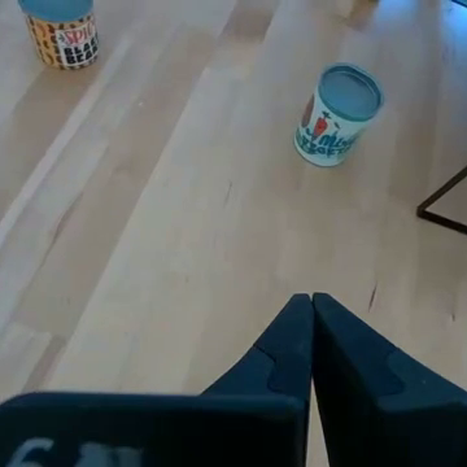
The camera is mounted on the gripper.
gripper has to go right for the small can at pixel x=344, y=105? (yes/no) yes
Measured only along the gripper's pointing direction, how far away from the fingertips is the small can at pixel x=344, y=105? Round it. 31 centimeters
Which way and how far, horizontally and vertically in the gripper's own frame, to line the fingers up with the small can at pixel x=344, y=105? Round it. 6 centimeters right, 4 centimeters up
